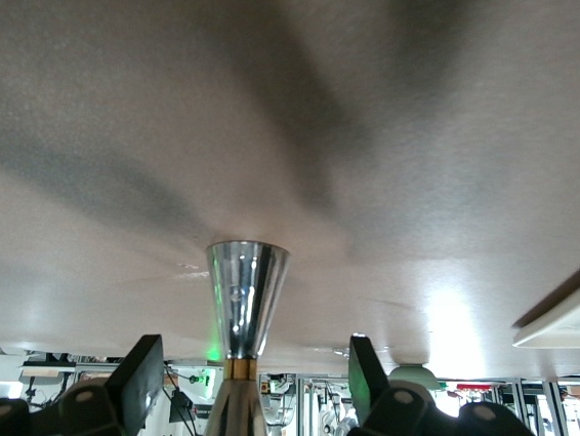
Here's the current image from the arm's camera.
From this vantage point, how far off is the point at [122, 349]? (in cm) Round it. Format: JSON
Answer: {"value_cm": 74}
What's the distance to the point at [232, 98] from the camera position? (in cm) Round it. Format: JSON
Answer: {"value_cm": 9}
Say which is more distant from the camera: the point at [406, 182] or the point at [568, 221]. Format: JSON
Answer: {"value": "point at [568, 221]"}
